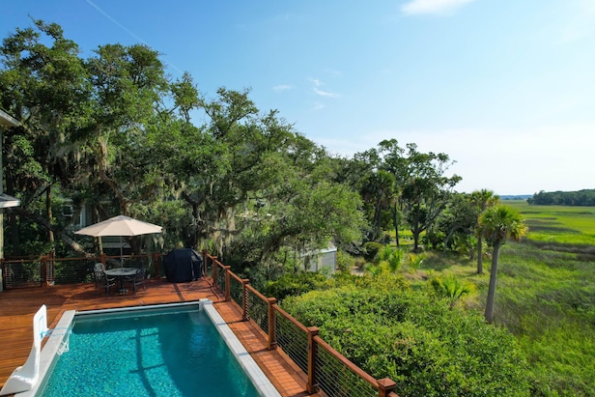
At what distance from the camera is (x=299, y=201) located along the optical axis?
1388 cm

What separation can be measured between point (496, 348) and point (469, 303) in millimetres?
14534

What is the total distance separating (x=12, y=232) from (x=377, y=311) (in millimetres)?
14390

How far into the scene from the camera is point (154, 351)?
273 inches

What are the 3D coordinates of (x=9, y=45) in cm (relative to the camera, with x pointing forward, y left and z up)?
(1111, 891, 472)

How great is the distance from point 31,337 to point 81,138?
218 inches

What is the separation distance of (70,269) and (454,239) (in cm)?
3094

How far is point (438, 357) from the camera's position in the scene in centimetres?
531

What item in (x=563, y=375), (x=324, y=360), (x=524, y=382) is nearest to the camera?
(x=324, y=360)

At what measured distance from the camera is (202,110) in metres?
14.8

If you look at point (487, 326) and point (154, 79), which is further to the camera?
point (154, 79)

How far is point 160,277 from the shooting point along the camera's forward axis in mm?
11907

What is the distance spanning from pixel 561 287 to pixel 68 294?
25275 mm

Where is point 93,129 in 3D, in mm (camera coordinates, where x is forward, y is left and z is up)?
(10008, 5695, 1911)

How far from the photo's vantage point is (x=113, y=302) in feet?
30.1

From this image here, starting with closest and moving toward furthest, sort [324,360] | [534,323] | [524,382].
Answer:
[324,360] → [524,382] → [534,323]

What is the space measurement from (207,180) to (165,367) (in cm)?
712

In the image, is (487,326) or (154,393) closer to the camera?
(154,393)

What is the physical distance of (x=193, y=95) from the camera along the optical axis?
14.0 m

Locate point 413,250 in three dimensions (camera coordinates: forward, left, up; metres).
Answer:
(34.68, -11.21, -5.03)

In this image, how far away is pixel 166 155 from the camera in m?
11.6

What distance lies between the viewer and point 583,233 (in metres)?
39.3
